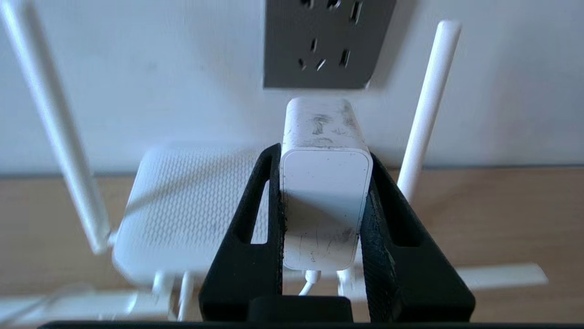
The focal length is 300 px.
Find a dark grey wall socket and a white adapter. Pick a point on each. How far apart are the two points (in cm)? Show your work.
Dark grey wall socket: at (326, 44), depth: about 22.3 cm
White adapter: at (324, 183), depth: about 10.0 cm
Offset in the image plane: about 10.0 cm
Depth offset = 22.3 - 10.0 = 12.3 cm
Straight-line distance = sqrt(offset in the image plane^2 + depth offset^2) = sqrt(10.0^2 + 12.3^2) = 15.9 cm
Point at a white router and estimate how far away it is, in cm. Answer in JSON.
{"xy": [182, 205], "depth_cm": 25.1}
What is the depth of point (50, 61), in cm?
20.9
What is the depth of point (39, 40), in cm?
19.7
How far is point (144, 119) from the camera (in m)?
0.261
